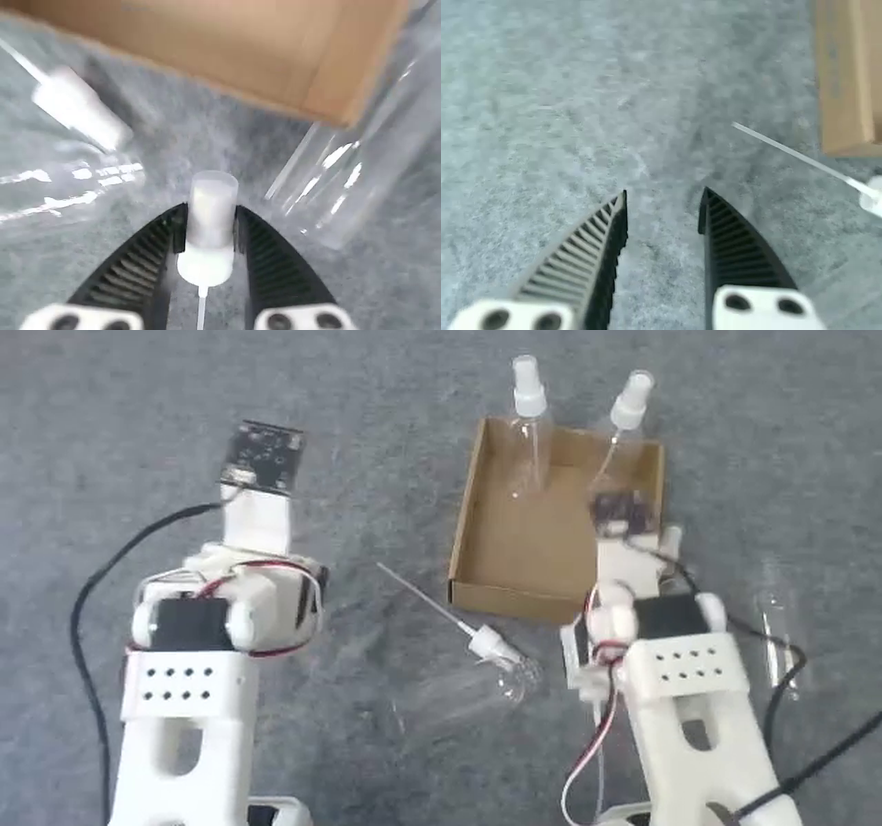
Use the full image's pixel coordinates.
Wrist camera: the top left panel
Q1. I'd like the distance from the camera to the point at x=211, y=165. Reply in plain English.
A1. The camera is separated from the point at x=211, y=165 by 6.6 in.

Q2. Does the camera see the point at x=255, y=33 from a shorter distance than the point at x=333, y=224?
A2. yes

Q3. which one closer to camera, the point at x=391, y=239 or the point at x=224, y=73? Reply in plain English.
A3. Comparing how far the point at x=391, y=239 and the point at x=224, y=73 are from the camera, the nearer is the point at x=224, y=73.

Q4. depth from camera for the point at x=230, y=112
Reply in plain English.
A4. From the viewpoint of this photo, the point at x=230, y=112 is 6.2 in away.

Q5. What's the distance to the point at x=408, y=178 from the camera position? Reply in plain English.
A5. Seen from the camera, the point at x=408, y=178 lies at a depth of 6.6 in.

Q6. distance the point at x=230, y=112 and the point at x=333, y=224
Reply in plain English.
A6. The direct distance between the point at x=230, y=112 and the point at x=333, y=224 works out to 3.4 in.

